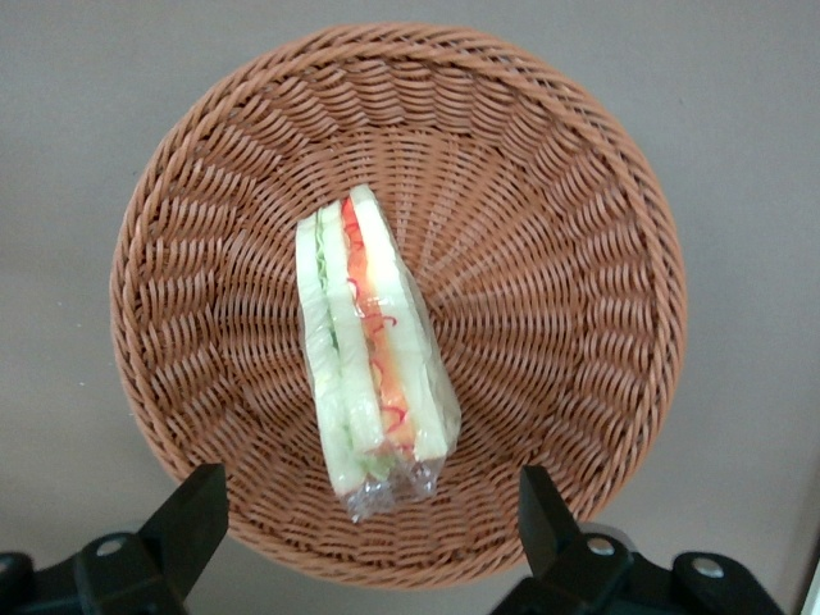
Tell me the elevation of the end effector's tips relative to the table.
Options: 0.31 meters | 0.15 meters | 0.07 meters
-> 0.15 meters
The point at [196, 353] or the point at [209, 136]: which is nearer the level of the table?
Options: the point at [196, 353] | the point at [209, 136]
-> the point at [196, 353]
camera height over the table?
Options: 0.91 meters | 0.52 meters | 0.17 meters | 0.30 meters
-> 0.30 meters
